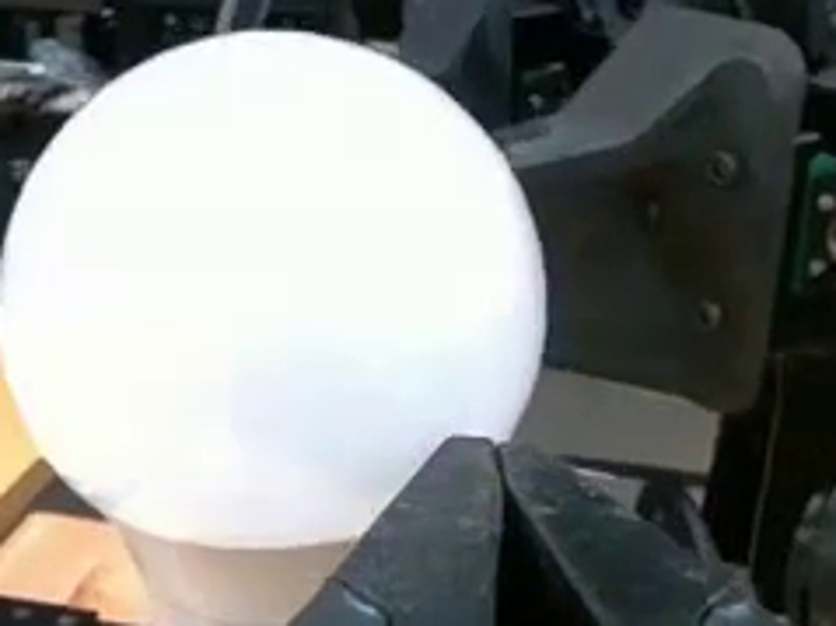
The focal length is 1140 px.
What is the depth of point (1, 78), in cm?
189.5
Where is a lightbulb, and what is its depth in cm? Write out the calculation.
Location: (278, 278)
Edge pixels: (60, 470), (471, 122)
Size in pixels = √((471 − 60)² + (470 − 122)²) = 539 px
True size ≈ 6.1 cm
Distance from the camera = focal length × true size ÷ size in pixels = 1140 × 6.1 ÷ 539 = 12.9 cm
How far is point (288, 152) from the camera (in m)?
0.12
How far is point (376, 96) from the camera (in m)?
0.13
